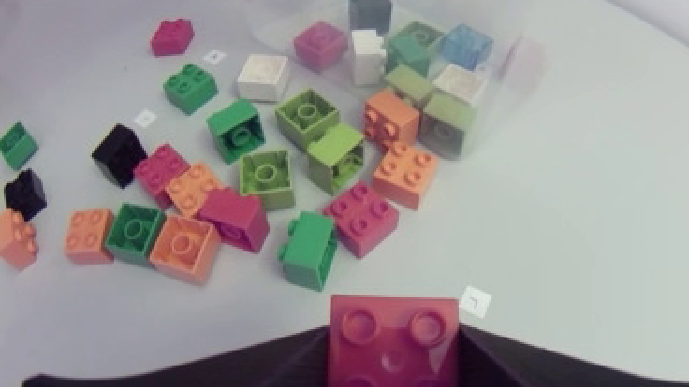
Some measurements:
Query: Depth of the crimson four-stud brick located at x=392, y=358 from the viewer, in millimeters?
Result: About 93 millimeters.
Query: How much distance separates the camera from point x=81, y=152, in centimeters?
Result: 30.3 centimeters from the camera.
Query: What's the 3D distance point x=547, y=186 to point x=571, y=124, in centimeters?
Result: Approximately 7.4 centimeters.
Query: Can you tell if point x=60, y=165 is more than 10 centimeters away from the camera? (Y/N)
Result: Y
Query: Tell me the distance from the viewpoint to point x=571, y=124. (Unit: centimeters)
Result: Its depth is about 30.5 centimeters.
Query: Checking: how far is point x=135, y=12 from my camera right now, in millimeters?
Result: Close to 420 millimeters.
